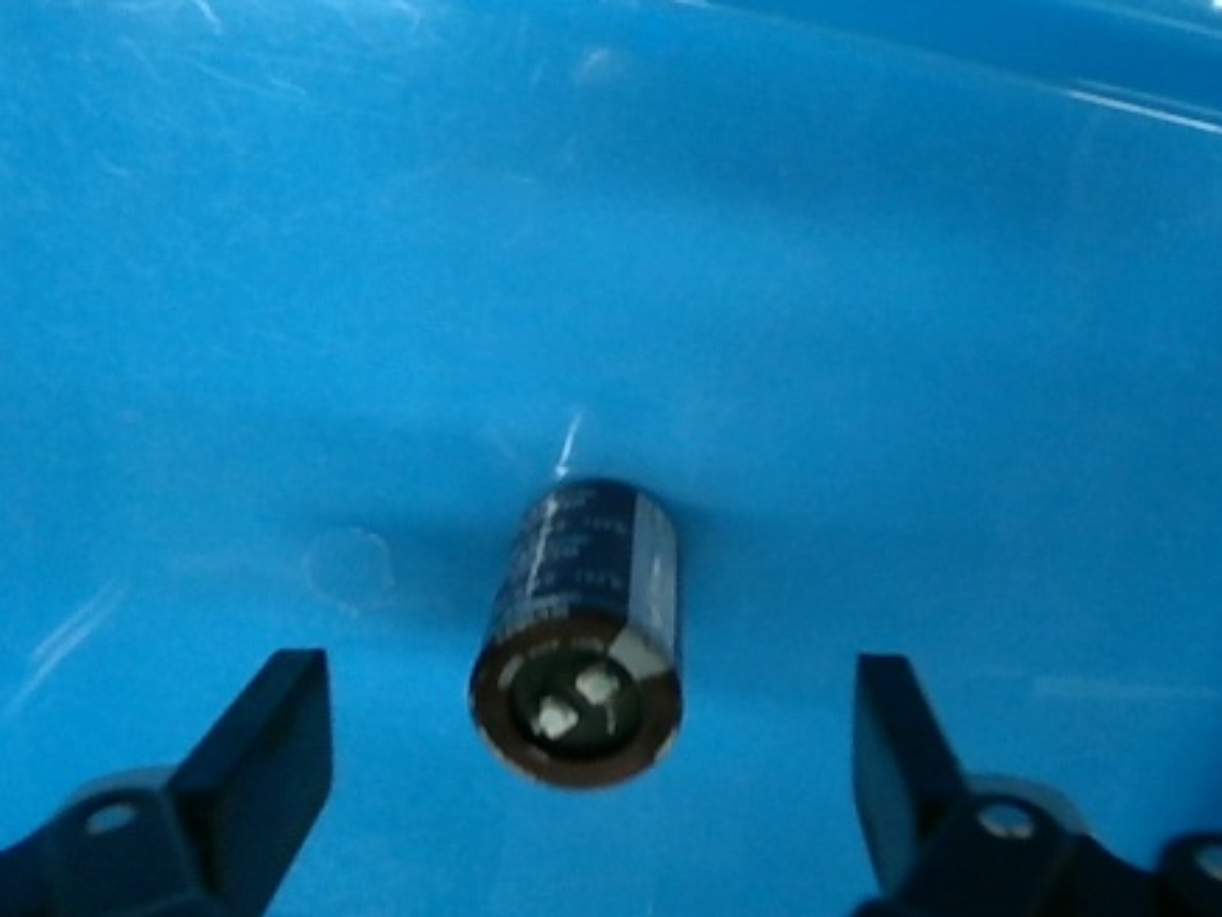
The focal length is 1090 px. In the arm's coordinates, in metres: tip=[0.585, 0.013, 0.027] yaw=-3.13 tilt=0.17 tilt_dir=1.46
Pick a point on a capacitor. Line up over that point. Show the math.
Capacitor: pixel (580, 638)
Going straight down, the gripper lands at: (589, 732)
Offset right in the image ~ 0.000 m
Offset up in the image ~ 0.023 m
Image right, in the arm's axes = (cos(yaw), sin(yaw)) = (cos(-3.13), sin(-3.13)) = (-1.000, -0.012)
Image up, in the arm's axes = (-sin(yaw), cos(yaw)) = (0.012, -1.000)
Move = offset right * image right + offset up * image up = 0.000 * (-1.000, -0.012) + 0.023 * (0.012, -1.000) = (0.000, -0.023) m
Goal = tip + move = (0.585, 0.013) + (0.000, -0.023) = (0.585, -0.010) m
Distance to move = sqrt(0.000**2 + (-0.023)**2) = 0.023 m
Lined up already (within 0.02 m)? 0.023 >= 0.02, so no
